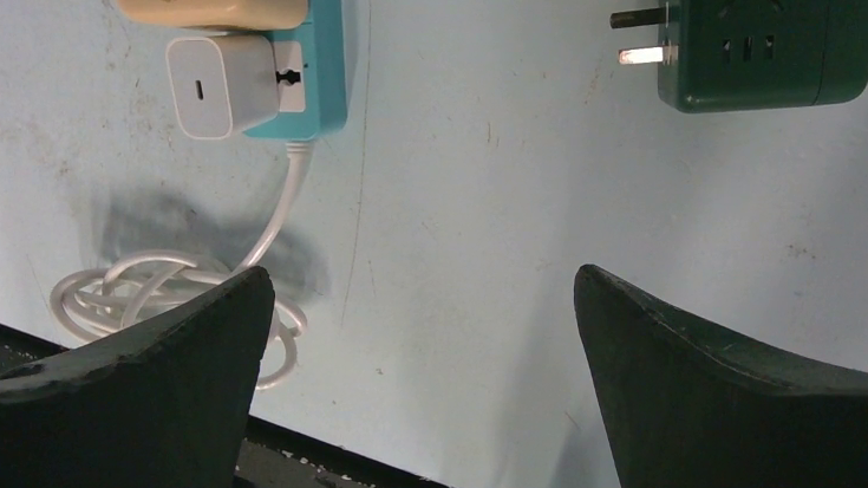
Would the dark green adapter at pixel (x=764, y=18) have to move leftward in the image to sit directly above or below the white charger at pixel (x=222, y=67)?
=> Yes.
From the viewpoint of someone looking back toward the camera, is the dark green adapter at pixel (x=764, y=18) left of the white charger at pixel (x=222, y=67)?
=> Yes.
